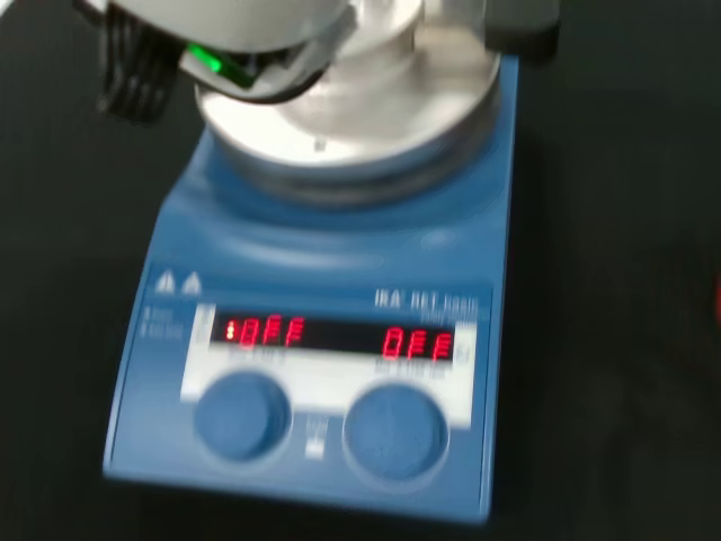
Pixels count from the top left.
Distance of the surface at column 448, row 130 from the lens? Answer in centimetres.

about 29.4 cm

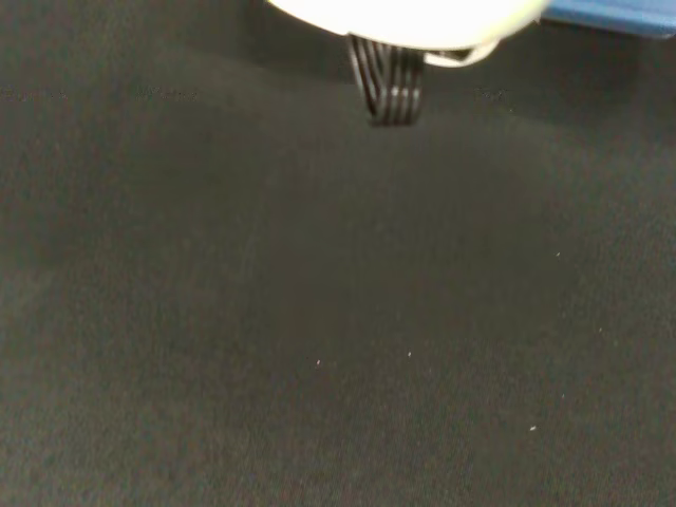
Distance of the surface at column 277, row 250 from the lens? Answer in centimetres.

about 22.0 cm

